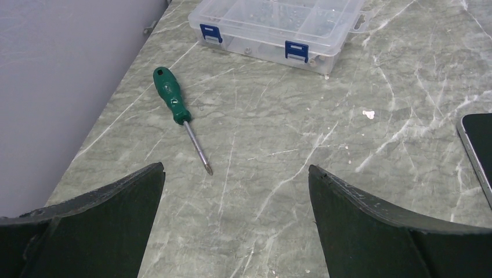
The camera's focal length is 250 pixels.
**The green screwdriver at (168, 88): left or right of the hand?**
Left

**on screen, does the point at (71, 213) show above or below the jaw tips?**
Below

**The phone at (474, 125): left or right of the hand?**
Right

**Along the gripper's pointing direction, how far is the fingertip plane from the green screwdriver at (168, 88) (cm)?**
15.2 centimeters

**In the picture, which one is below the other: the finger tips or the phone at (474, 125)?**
The finger tips

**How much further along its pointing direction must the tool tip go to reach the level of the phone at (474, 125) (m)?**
0.075 meters

